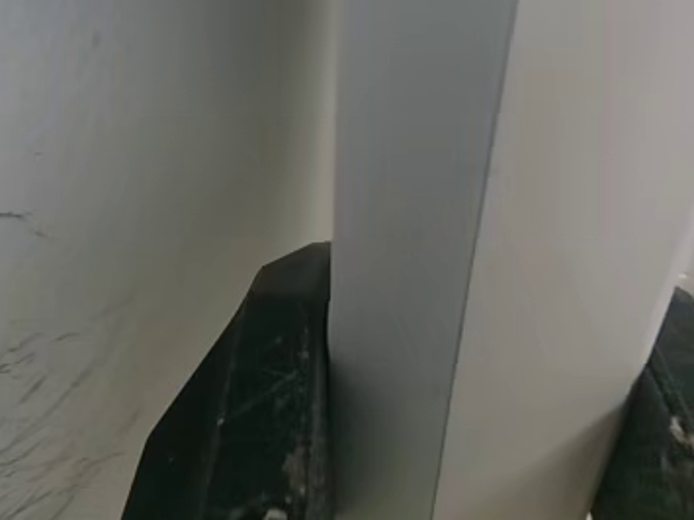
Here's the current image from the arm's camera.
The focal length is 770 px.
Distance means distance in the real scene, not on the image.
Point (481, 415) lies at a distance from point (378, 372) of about 9 millimeters.
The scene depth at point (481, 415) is 66 millimeters.
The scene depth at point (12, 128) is 78 millimeters.
